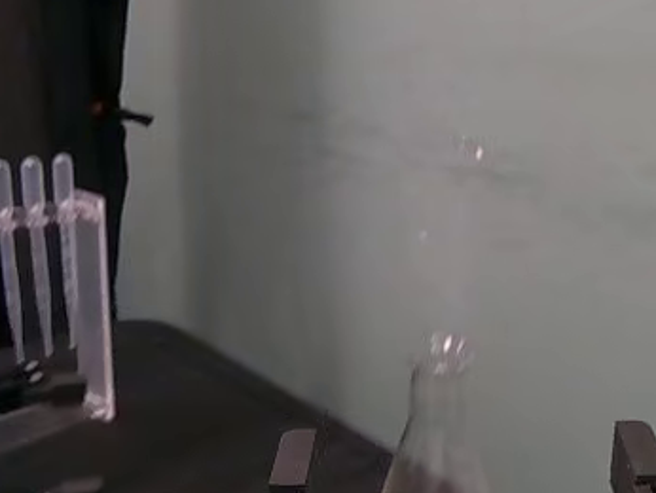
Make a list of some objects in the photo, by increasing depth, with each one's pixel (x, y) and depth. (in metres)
- plastic pipette: [33, 188], 0.577 m
- plastic pipette: [63, 167], 0.595 m

